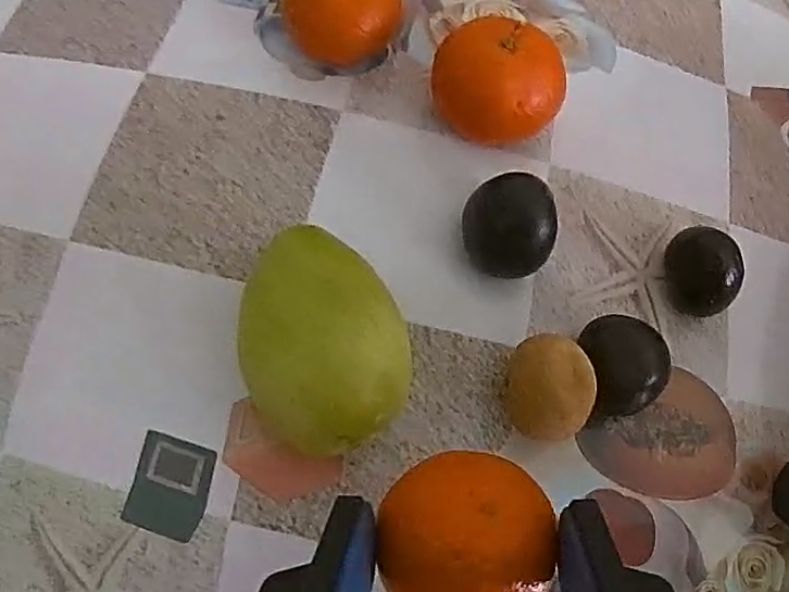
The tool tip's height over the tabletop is 3.9 centimetres.
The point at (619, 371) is 1.5 centimetres above the tabletop.
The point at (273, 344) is 3.1 centimetres above the tabletop.
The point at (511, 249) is 1.6 centimetres above the tabletop.
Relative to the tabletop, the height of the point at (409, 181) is 0.0 centimetres.
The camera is 17.1 centimetres above the tabletop.
